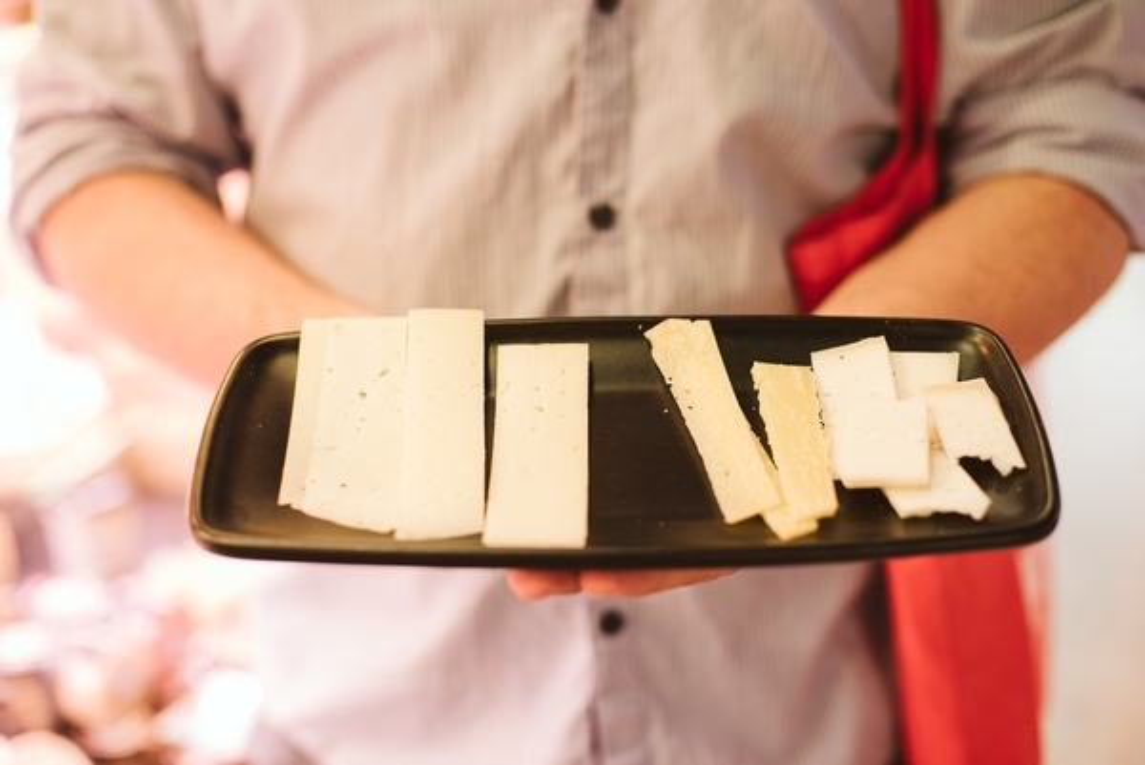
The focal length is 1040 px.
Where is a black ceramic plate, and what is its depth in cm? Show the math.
Pixel: (626, 462)
Edge pixels: (199, 470), (1046, 447)
Size in pixels = √((1046 - 199)² + (470 - 447)²) = 847 px
True size ≈ 29.6 cm
Distance = focal length · true size / size in pixels = 1040 · 29.6 / 847 = 36.3 cm
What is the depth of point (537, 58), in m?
0.416
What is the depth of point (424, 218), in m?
0.430
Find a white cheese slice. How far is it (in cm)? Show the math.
Pixel: (443, 426)
Edge pixels: (439, 537), (447, 310)
Size in pixels = √((447 - 439)² + (537 - 310)²) = 227 px
True size ≈ 8.2 cm
Distance = focal length · true size / size in pixels = 1040 · 8.2 / 227 = 37.6 cm
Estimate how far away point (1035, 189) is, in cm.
45.2
